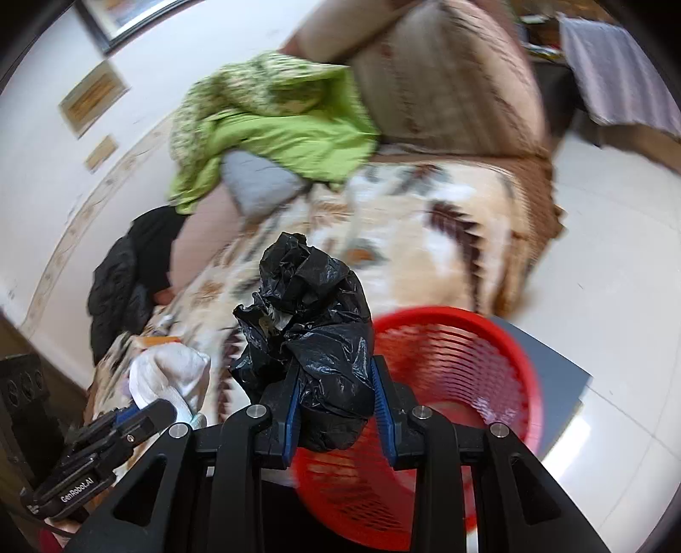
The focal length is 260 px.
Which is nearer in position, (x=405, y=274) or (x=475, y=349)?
(x=475, y=349)

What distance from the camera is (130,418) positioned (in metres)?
0.117

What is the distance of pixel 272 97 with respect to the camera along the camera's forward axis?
65.7cm

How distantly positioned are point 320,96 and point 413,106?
36.9 cm

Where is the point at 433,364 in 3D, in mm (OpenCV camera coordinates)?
(105, 76, 260)

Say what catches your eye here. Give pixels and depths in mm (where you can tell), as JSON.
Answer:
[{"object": "grey pillow", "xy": [256, 178], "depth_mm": 694}, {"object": "sock", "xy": [170, 374]}, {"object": "green quilt", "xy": [272, 127], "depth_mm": 644}, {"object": "crumpled black plastic bag", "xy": [315, 306], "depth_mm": 121}]

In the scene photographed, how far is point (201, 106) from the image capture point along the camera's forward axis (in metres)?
0.674

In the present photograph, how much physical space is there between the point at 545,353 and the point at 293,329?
36.8cm

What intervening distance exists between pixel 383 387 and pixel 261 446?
0.048m

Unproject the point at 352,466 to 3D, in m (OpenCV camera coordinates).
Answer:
(0.016, 0.169, 0.215)

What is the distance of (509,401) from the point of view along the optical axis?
0.167 metres

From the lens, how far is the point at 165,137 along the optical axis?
80.5 cm

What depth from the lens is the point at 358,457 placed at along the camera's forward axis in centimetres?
22.3

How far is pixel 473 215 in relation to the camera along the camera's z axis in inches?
12.20

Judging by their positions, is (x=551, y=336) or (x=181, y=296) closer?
(x=551, y=336)

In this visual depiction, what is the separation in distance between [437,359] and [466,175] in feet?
0.980

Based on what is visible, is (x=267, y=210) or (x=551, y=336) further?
(x=267, y=210)

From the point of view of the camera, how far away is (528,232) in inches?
13.51
